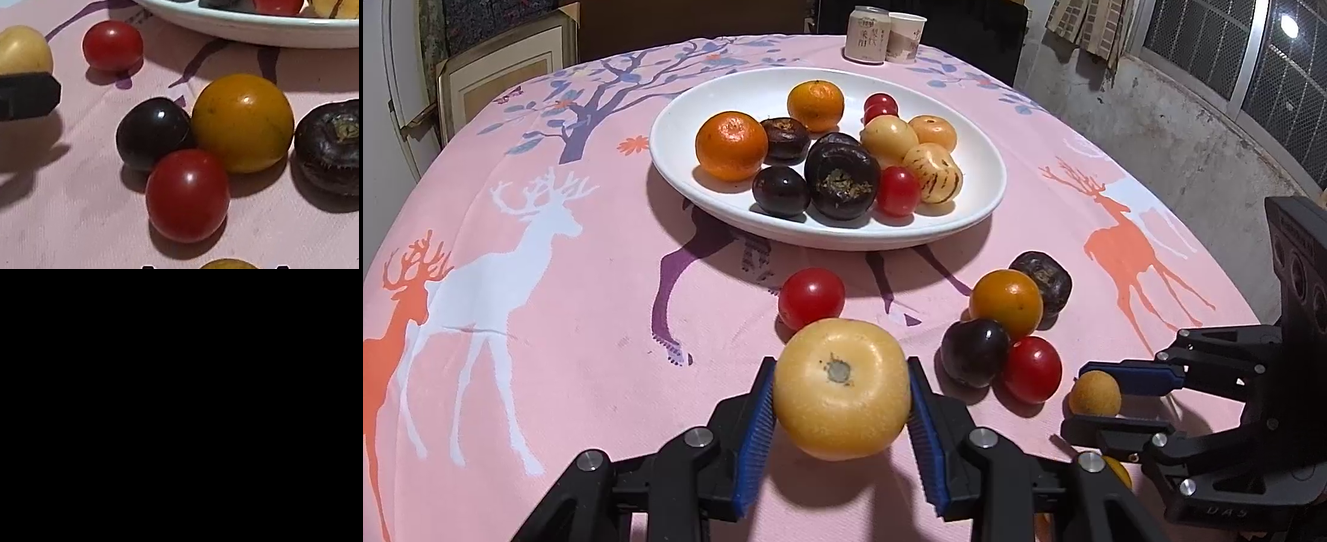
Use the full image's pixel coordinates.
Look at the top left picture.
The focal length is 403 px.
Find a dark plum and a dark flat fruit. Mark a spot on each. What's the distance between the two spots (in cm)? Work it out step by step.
Dark plum: at (150, 133), depth ≈ 14.4 cm
Dark flat fruit: at (349, 145), depth ≈ 13.6 cm
Gap across the image ≈ 7.1 cm
Depth gap = 14.4 − 13.6 = 0.8 cm
Straight-line distance = √(gap across the image² + depth gap²) = √(7.1² + 0.8²) = 7.1 cm
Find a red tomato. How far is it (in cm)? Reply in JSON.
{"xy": [113, 46], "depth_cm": 19.1}
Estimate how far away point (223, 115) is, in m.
0.137
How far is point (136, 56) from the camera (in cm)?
20.0
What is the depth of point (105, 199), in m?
0.159
